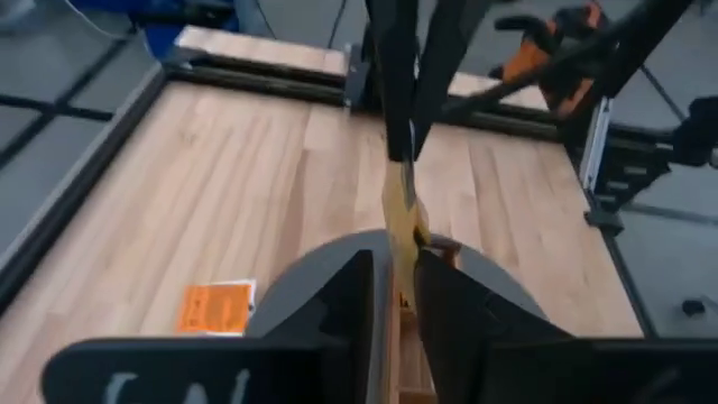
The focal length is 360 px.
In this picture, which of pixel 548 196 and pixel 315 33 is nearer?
pixel 548 196

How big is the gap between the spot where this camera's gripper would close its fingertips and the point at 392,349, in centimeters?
27.0

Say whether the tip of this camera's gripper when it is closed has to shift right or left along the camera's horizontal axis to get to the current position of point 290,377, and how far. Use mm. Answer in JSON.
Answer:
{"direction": "left", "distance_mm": 17}

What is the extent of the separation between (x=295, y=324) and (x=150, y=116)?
615 millimetres

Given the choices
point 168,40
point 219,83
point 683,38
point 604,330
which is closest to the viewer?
point 604,330

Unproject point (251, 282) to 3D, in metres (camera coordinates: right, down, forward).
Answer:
(-0.127, 0.088, 0.417)

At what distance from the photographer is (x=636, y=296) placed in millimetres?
489

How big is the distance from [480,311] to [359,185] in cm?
47.6

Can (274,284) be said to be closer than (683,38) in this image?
Yes

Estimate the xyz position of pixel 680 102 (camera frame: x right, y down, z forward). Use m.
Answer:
(2.323, -0.750, 2.623)

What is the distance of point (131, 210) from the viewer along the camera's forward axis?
1.494 feet

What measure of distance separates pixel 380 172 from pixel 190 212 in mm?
276

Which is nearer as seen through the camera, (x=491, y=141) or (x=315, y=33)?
(x=491, y=141)

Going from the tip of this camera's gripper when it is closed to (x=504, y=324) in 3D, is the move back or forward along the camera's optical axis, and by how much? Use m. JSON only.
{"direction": "back", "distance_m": 0.047}

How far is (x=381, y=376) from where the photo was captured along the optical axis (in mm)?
375

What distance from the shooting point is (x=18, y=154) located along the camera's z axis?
149.9 cm

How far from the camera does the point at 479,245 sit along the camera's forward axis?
1.656 ft

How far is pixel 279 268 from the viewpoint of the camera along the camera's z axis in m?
0.44

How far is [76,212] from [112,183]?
0.06 meters

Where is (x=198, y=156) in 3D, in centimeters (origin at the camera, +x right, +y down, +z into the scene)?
(-23.9, -7.1, 52.7)

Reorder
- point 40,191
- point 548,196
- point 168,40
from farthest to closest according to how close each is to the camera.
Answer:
point 168,40, point 40,191, point 548,196

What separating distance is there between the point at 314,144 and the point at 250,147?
9.8cm

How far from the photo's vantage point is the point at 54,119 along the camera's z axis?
1.65 meters

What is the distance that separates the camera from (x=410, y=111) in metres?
0.11

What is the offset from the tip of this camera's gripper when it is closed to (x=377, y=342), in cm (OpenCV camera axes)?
(0.7, 13.1, 28.7)

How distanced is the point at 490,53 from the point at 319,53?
2.35 meters

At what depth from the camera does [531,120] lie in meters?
0.69
